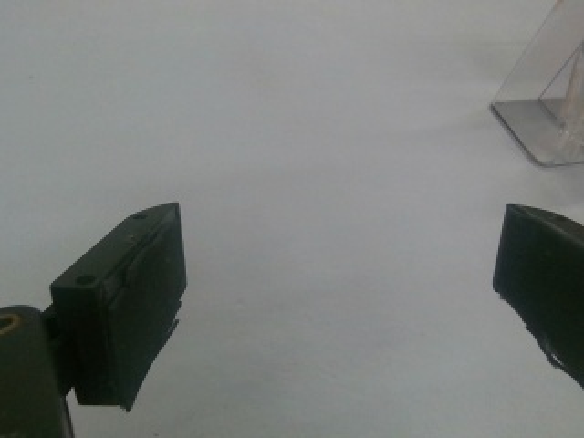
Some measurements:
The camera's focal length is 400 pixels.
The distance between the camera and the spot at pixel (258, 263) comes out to 6.5 inches.
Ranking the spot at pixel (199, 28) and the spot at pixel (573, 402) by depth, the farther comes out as the spot at pixel (199, 28).
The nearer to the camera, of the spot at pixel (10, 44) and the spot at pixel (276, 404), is the spot at pixel (276, 404).
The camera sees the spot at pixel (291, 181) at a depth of 7.7 inches.
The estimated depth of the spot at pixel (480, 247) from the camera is 7.4 inches.
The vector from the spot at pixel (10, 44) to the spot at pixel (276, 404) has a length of 9.3 inches.
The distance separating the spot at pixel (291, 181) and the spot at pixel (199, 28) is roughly 5.4 inches.
